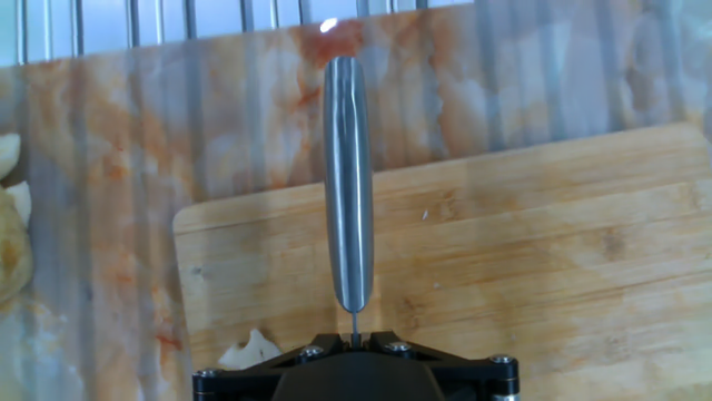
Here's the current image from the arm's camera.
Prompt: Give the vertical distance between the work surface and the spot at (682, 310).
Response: 16 millimeters

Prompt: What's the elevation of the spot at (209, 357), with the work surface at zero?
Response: 17 millimeters

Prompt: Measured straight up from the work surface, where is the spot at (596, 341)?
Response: 16 millimeters

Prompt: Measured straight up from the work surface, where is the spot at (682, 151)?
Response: 15 millimeters

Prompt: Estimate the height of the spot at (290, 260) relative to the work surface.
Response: 17 millimeters

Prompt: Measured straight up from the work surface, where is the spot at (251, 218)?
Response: 17 millimeters

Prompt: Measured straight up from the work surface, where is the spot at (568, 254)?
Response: 16 millimeters

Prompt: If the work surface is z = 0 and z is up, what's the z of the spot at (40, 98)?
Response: 0 millimeters

